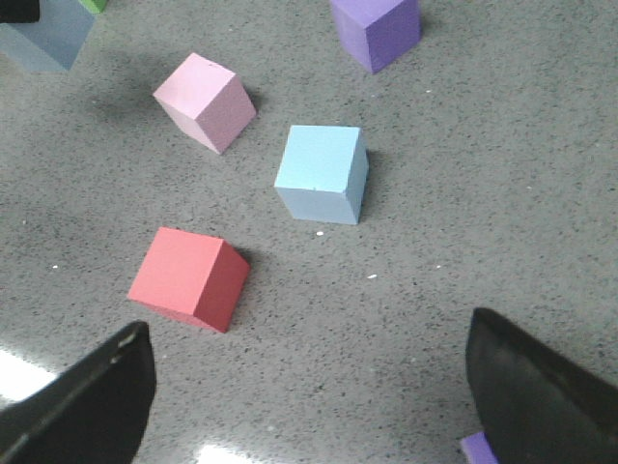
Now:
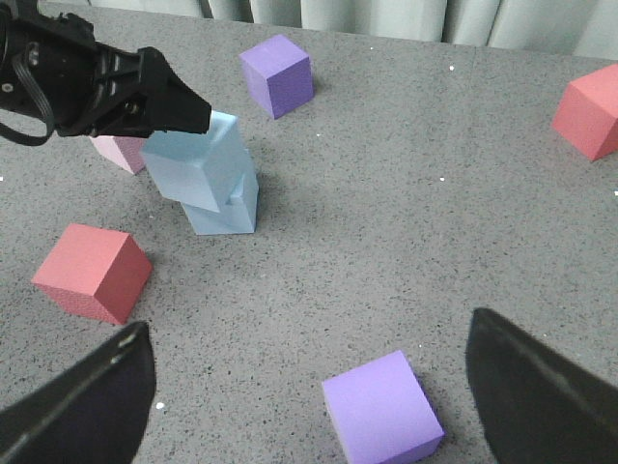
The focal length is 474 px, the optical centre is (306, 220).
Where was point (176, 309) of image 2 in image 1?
[278, 316]
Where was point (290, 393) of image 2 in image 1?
[416, 424]
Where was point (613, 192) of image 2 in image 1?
out of view
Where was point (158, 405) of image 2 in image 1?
[269, 428]
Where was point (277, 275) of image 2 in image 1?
[390, 277]
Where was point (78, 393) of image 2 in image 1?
on the gripper
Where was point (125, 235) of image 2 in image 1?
[218, 241]
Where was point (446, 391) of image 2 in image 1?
hidden
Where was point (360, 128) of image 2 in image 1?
[483, 78]
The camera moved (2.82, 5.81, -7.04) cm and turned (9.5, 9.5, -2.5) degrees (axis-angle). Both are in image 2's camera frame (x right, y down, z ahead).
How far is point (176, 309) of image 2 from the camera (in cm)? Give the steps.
In image 1: (278, 316)
Lens distortion: small
Corrected for the turn = (278, 316) rotated by (-9.5, -9.5, 2.5) degrees = (188, 402)
Parallax in y = 402 - 309 = 93 px
Pixels from centre = 402 - 220 = 182 px
Depth = (focal length * move down - pixels from centre * move ahead) / parallax = (474 * 5.81 - 182 * (-7.04)) / 93 = (2753.94 - (-1281.28)) / 93 = 4035.22 / 93 = 43.4 cm
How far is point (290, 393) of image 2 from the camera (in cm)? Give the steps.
In image 1: (416, 424)
Lens distortion: small
Corrected for the turn = (416, 424) rotated by (-9.5, -9.5, 2.5) degrees = (330, 522)
Parallax in y = 522 - 393 = 129 px
Pixels from centre = 522 - 220 = 302 px
Depth = (focal length * move down - pixels from centre * move ahead) / parallax = (474 * 5.81 - 302 * (-7.04)) / 129 = (2753.94 - (-2126.08)) / 129 = 4880.02 / 129 = 37.8 cm
